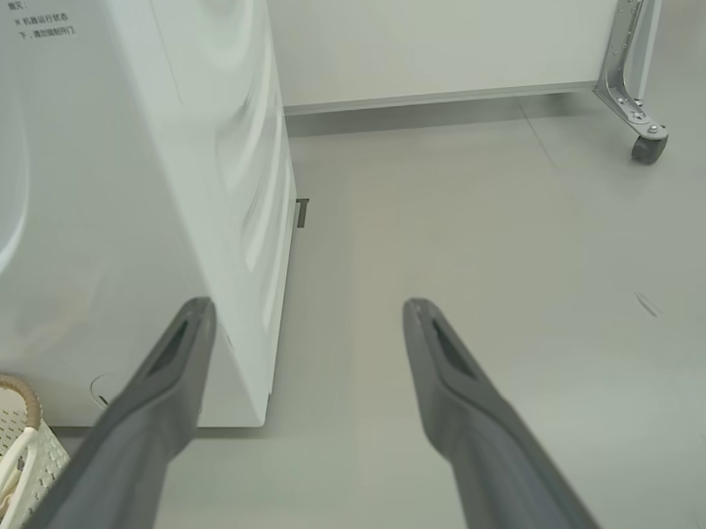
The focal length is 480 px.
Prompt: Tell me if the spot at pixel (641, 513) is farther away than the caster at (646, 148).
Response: No.

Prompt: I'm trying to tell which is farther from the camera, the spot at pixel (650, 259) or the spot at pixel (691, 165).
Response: The spot at pixel (691, 165).

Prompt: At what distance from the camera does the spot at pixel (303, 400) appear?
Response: 55.6 centimeters.

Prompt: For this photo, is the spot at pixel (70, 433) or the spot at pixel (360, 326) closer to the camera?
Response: The spot at pixel (70, 433).

